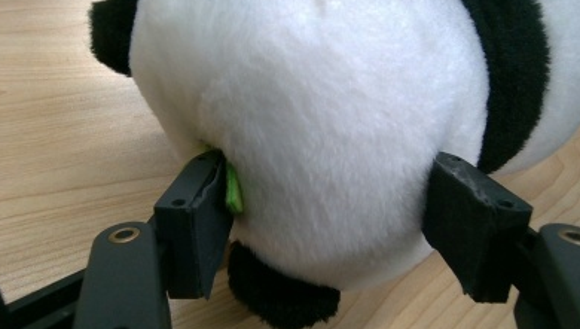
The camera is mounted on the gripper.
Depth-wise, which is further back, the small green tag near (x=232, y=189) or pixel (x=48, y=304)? The small green tag near (x=232, y=189) is deeper.
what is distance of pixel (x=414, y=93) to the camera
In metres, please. About 0.080 metres from the camera.
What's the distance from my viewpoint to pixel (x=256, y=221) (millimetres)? That's 86 millimetres.
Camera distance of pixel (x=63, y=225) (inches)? I'd estimate 4.9 inches.
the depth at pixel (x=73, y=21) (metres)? I'd say 0.203 metres.
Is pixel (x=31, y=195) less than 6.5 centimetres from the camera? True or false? False
